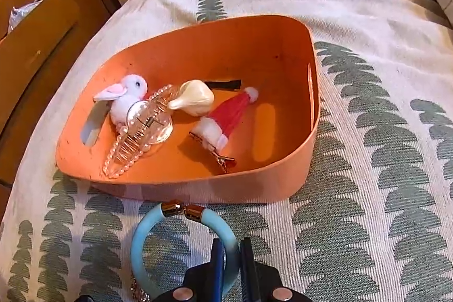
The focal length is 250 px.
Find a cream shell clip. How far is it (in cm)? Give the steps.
Position in the image: (193, 98)
Opposite edges: (187, 114), (198, 79)
Apparent span = sqrt((198 - 187)**2 + (114 - 79)**2) = 37 px
True span ~ 3.2 cm
Distance = focal length * true span / apparent span = 250 * 3.2 / 37 = 21.6 cm
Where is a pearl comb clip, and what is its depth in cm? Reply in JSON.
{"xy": [137, 135], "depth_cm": 19.9}
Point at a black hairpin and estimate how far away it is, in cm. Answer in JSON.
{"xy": [222, 85], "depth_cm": 22.6}
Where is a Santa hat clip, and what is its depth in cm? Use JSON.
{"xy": [228, 118], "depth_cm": 19.0}
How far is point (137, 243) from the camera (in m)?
0.134
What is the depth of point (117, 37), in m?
0.342
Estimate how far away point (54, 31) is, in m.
0.704
